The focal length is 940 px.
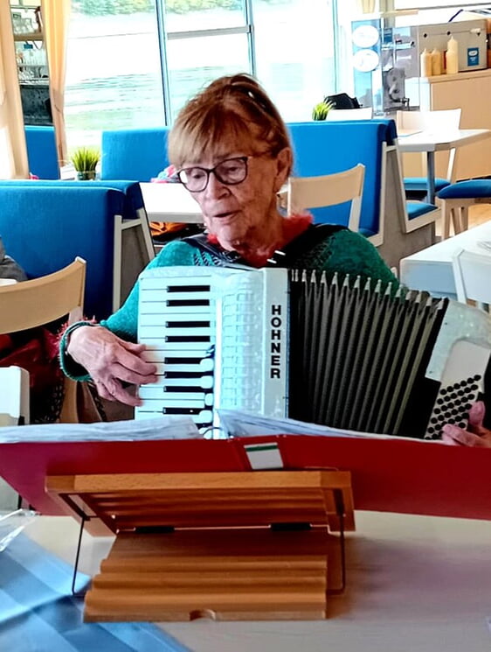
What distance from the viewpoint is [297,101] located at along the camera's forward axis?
7578 millimetres

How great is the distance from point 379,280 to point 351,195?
93.8 inches

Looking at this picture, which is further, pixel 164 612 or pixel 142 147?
pixel 142 147

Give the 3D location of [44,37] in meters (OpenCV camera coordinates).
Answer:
(-1.01, -1.45, 4.71)

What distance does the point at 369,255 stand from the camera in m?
1.53

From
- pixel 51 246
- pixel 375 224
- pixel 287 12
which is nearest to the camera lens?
pixel 51 246

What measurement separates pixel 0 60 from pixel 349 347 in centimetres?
349

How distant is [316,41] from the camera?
7660mm

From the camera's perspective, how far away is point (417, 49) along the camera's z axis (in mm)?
7047

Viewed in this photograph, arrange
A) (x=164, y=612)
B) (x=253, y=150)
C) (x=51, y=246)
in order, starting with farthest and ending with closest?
(x=51, y=246) > (x=253, y=150) > (x=164, y=612)

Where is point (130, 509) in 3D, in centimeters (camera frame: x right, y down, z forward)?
(-13, 20, 103)

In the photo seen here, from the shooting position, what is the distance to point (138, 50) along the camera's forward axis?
6.35 metres

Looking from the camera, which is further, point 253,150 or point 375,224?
point 375,224

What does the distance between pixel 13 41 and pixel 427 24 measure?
383 cm

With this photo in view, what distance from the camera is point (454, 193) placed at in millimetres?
5438

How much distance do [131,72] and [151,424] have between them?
18.9 ft

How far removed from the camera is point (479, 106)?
7273mm

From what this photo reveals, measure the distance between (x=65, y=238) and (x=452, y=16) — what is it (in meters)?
5.40

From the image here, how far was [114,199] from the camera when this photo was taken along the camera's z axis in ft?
10.3

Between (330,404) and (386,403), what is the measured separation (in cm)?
8

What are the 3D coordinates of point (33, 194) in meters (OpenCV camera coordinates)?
(-0.73, -0.45, 3.24)

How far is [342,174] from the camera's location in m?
3.58

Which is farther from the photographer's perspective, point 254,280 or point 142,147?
point 142,147
